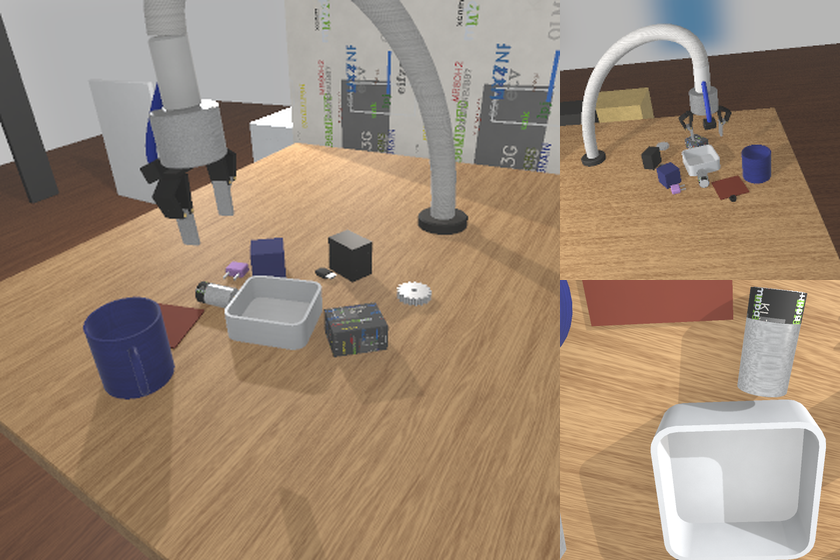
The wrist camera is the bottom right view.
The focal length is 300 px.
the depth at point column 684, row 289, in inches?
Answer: Approx. 7.5 in
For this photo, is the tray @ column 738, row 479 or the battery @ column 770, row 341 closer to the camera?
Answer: The battery
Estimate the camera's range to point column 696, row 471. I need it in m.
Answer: Approx. 0.245 m
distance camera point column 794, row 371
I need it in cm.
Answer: Approx. 21.0 cm
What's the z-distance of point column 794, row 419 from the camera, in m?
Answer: Approx. 0.187 m
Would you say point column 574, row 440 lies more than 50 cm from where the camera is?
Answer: No
